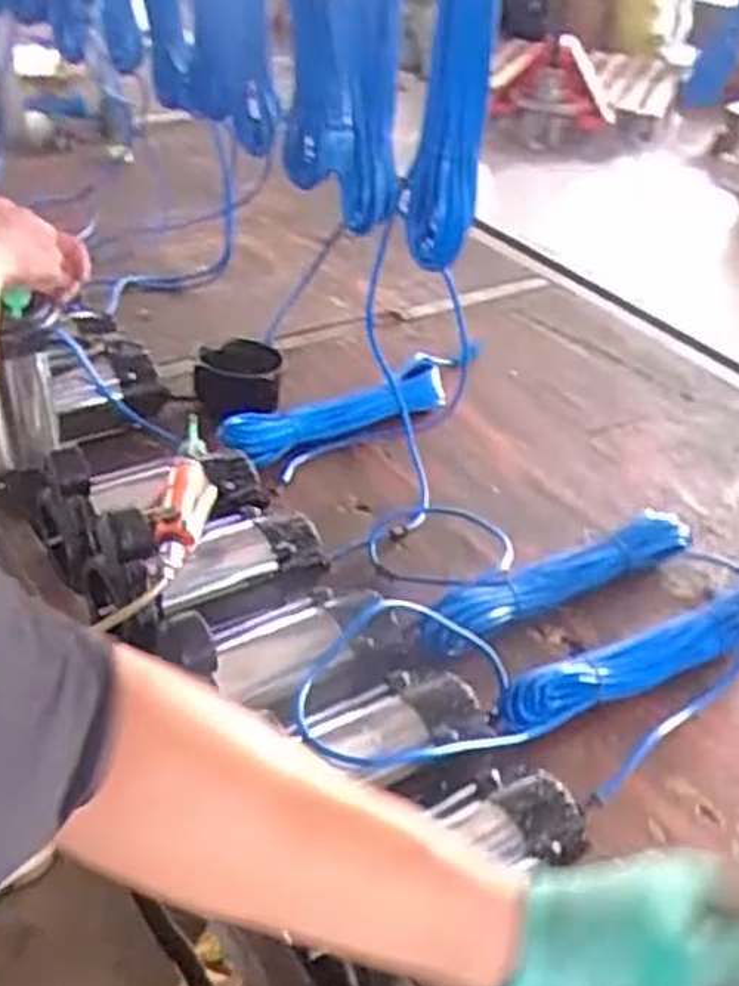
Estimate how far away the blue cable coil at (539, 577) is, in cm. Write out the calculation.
Edge pixels: (423, 636), (681, 521)
Actual span ≈ 31.0 cm
Span in the image = √((681 − 423)² + (636 − 521)²) = 282 px
Focal length ≈ 940 px
Depth = focal length × actual span / span in the image = 940 × 31.0 / 282 = 103.3 cm
